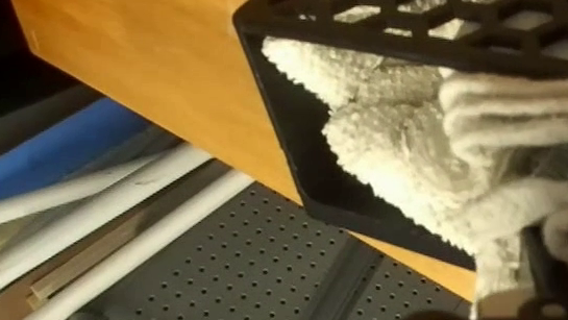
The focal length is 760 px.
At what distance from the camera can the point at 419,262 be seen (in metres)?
0.506

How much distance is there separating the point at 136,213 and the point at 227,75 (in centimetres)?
68.8

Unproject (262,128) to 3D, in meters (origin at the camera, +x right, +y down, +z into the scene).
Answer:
(-0.013, -0.021, 0.523)

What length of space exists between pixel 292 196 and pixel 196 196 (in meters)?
0.596

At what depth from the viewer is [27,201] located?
1265mm

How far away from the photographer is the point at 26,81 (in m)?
0.829

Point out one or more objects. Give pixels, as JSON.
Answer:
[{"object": "cloth", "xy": [384, 154]}]

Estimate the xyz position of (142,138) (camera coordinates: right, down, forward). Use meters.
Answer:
(-0.249, -0.039, 1.459)

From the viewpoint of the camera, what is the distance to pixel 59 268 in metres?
1.224

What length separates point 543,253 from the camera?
144 millimetres

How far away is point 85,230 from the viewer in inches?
37.46

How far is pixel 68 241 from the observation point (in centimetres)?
94.1

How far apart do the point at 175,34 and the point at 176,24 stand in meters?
0.012

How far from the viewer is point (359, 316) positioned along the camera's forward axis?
1.161 metres

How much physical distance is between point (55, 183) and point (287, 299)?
47.4cm
